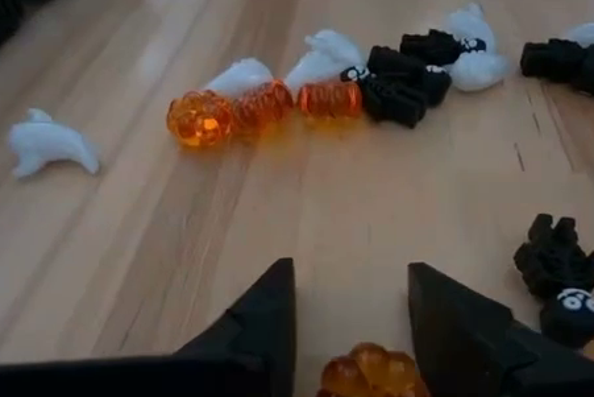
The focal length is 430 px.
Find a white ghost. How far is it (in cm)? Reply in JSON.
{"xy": [45, 141], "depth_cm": 14.3}
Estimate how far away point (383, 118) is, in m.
0.153
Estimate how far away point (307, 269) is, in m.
0.116
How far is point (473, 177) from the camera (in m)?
0.136
